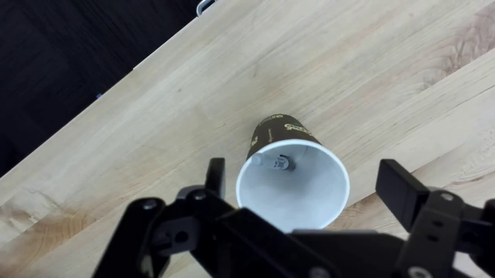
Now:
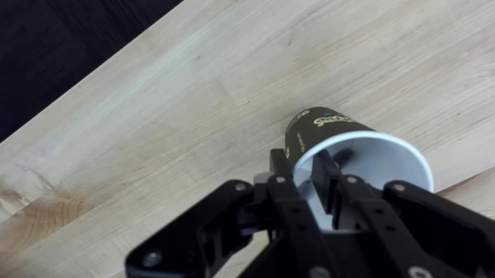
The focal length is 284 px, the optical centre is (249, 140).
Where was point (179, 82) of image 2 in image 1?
[164, 111]
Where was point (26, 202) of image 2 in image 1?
[35, 220]
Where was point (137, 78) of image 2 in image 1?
[128, 110]
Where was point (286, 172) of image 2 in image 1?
on the gripper
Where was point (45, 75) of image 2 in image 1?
[26, 87]
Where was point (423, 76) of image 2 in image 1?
[364, 96]
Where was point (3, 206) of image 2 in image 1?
[14, 225]
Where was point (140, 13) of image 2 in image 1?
[118, 21]
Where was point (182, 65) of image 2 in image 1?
[166, 97]
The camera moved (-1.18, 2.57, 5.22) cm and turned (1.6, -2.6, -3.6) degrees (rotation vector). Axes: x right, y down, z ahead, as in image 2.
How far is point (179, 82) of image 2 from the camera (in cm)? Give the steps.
Same point in image 1: (164, 111)
Lens distortion: small
With the camera's turn undone = (164, 111) rotated by (-1.6, 2.6, 3.6) degrees = (180, 114)
Disparity in y = 114 − 82 = 32 px
Pixels from centre = 114 − 140 = -26 px
Depth = (focal length × move down − pixels from centre × move ahead) / disparity = (284 × 2.57 − (-26) × 5.22) / 32 = (729.88 − (-135.72)) / 32 = 865.6 / 32 = 27.1 cm
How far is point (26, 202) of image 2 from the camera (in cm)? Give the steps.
Same point in image 1: (35, 220)
Lens distortion: small
With the camera's turn undone = (35, 220) rotated by (-1.6, 2.6, 3.6) degrees = (48, 213)
Disparity in x = 48 − 26 = 22 px
Pixels from centre = 48 − 249 = -201 px
Depth = (focal length × move right − pixels from centre × move ahead) / disparity = (284 × (-1.18) − (-201) × 5.22) / 22 = (-335.12 − (-1049.22)) / 22 = 714.1 / 22 = 32.5 cm
